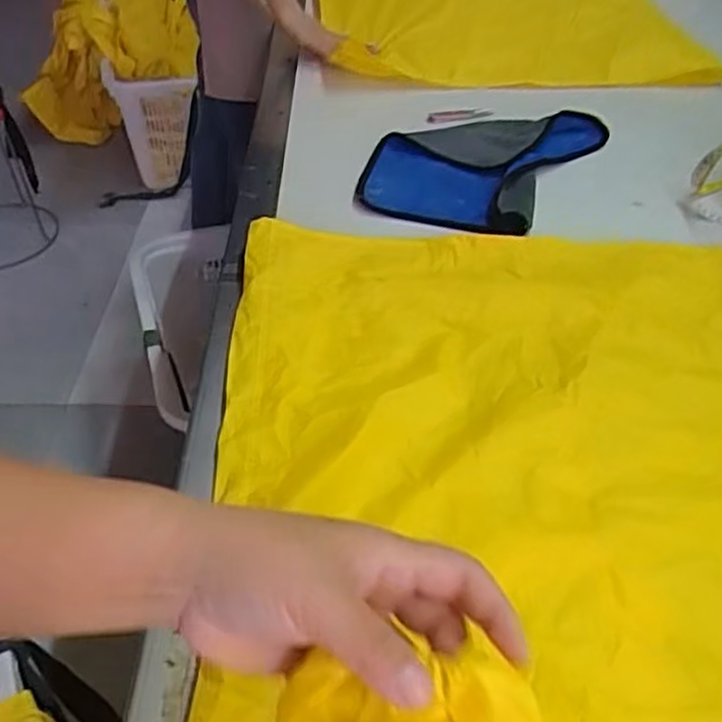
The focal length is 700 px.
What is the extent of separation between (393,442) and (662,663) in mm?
251

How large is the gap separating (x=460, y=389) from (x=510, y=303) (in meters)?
0.152

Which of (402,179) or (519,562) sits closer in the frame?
(519,562)

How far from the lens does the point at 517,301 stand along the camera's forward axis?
0.757m

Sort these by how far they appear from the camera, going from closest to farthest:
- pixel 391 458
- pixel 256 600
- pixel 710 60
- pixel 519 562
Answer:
1. pixel 256 600
2. pixel 519 562
3. pixel 391 458
4. pixel 710 60

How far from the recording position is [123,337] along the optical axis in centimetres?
208.8

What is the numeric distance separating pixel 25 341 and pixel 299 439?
1828mm

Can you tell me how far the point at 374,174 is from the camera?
96.7 cm

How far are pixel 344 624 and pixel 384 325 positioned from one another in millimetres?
495

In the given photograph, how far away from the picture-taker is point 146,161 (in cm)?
254.5

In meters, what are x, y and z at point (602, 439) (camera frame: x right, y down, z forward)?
(0.207, 0.067, 0.603)

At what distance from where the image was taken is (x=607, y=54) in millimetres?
1371

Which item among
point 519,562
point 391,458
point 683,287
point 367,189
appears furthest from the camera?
point 367,189

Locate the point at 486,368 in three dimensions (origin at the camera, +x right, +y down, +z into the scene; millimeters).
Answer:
(121, 7, 675)

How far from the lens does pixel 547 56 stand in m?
1.346

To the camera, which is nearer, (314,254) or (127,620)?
(127,620)

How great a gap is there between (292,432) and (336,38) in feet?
3.118

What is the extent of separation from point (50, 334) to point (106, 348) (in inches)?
7.41

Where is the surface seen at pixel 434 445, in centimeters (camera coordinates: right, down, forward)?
(6.3, 7.2, 60.1)

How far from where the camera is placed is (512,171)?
98.2 centimetres

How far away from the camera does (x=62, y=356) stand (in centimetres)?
212.5

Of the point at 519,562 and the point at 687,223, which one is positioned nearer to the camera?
the point at 519,562

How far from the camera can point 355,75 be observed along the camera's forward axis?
1224 millimetres
